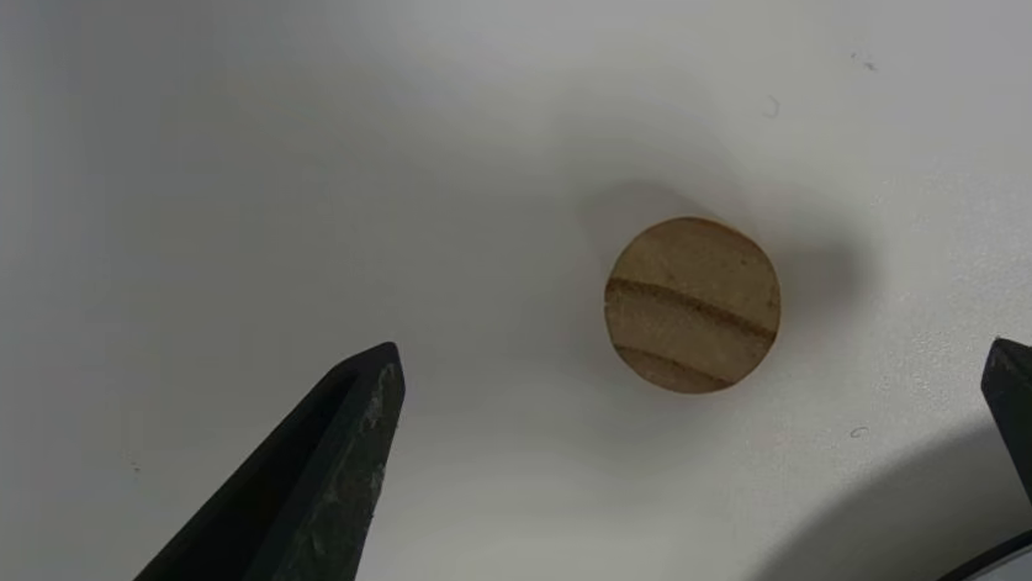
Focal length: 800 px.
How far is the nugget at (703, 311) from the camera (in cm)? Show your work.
Physical size ≈ 3.4 cm
Opposite edges: (613, 266), (772, 346)
Size in the image = sqrt((772 - 613)^2 + (346 - 266)^2) = 178 px
Distance from the camera = focal length * physical size / size in the image = 800 * 3.4 / 178 = 15.3 cm
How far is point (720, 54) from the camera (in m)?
0.158
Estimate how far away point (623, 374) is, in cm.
17.3
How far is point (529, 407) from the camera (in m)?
0.177
